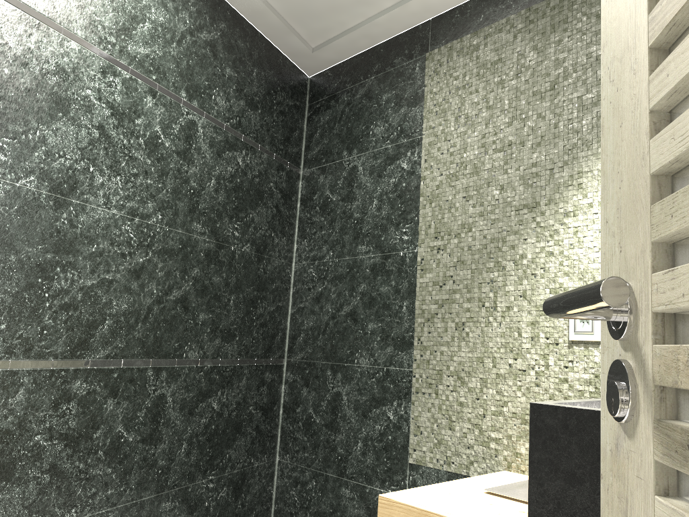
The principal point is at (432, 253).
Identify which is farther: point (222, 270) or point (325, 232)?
point (325, 232)

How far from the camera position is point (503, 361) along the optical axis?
2.32 m

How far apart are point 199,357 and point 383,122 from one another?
147 centimetres

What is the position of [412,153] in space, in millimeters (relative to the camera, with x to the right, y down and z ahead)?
(-100, -495, 2882)

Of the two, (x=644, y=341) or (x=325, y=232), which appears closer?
(x=644, y=341)

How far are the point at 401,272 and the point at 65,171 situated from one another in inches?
55.6

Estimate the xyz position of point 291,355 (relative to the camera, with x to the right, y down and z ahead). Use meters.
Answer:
(-0.81, 0.58, 3.34)

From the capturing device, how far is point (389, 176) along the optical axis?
2.97 m

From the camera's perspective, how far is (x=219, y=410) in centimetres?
281

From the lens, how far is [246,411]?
3.02 metres

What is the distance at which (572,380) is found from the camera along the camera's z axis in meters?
2.10

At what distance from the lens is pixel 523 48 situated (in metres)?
2.48

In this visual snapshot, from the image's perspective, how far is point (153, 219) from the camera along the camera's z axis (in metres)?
2.41

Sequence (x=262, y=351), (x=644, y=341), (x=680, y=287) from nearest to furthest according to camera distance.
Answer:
(x=680, y=287)
(x=644, y=341)
(x=262, y=351)

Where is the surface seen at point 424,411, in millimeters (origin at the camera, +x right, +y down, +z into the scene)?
(-35, 688, 2569)

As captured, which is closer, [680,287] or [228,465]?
[680,287]

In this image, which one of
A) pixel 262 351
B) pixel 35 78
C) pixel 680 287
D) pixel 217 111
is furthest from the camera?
pixel 262 351

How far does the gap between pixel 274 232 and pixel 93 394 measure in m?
1.35

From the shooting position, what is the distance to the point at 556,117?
2.32m

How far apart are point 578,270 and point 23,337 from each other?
1870 mm

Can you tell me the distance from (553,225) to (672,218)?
176 centimetres

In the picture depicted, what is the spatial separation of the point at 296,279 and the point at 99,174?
1.40 metres

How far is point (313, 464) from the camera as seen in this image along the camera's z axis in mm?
3059
